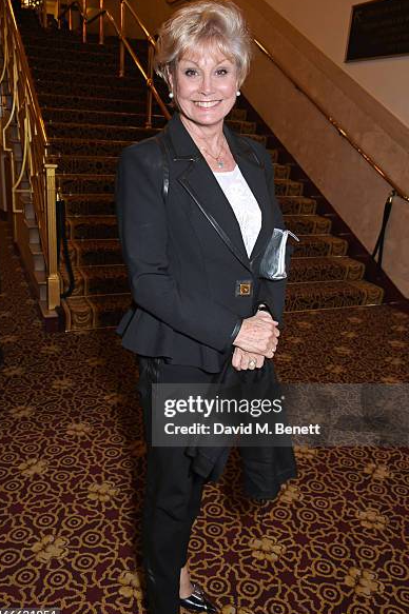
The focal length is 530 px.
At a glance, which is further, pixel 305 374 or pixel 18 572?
pixel 305 374

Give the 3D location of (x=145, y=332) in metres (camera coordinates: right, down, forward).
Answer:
(-0.15, 0.07, 1.38)

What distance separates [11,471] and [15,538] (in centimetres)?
46

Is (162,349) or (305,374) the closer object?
(162,349)

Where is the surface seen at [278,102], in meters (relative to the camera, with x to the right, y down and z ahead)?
(0.94, -2.59, 6.74)

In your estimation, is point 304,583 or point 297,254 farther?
point 297,254

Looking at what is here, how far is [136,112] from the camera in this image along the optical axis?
22.1 feet

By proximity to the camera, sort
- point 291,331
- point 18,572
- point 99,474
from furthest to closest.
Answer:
1. point 291,331
2. point 99,474
3. point 18,572

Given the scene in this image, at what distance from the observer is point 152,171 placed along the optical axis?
125cm

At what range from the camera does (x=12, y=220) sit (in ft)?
21.5

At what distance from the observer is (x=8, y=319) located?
436 centimetres

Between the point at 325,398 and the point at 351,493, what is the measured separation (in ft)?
3.19

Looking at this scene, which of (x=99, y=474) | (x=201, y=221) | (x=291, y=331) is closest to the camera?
(x=201, y=221)

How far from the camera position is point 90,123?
20.5 feet

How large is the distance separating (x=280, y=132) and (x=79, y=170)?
9.12 ft

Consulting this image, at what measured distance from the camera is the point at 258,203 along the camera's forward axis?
4.83 feet

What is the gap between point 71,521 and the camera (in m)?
2.26

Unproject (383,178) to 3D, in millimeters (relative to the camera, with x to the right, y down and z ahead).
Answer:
(1783, -1283, 5307)

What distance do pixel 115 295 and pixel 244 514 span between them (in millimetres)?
2601

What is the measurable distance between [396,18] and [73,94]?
3823mm

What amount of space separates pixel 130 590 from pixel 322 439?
1.45m

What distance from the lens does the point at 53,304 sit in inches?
168

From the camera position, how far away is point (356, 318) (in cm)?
496
